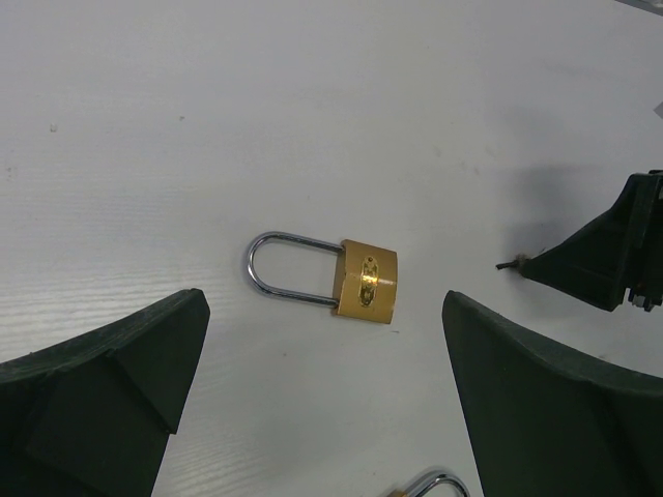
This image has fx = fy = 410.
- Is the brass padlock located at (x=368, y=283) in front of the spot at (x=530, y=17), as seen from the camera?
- Yep.
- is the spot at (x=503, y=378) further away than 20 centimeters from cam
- Nope.
